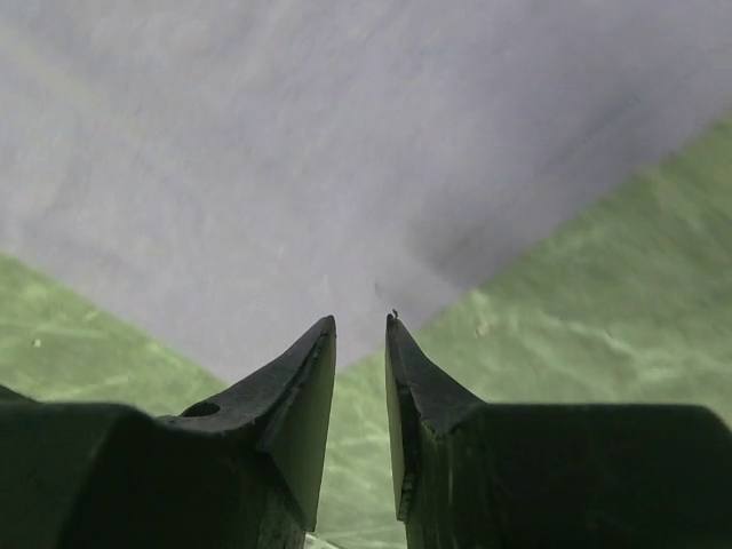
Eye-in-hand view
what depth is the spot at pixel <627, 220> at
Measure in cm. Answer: about 17.0 centimetres
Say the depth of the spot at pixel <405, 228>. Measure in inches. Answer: about 7.3 inches
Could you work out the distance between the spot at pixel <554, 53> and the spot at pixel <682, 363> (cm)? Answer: about 16.2 centimetres
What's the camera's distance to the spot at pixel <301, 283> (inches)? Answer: about 8.3 inches
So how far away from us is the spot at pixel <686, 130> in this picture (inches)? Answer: about 5.8 inches
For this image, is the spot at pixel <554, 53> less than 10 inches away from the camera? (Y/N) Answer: Y
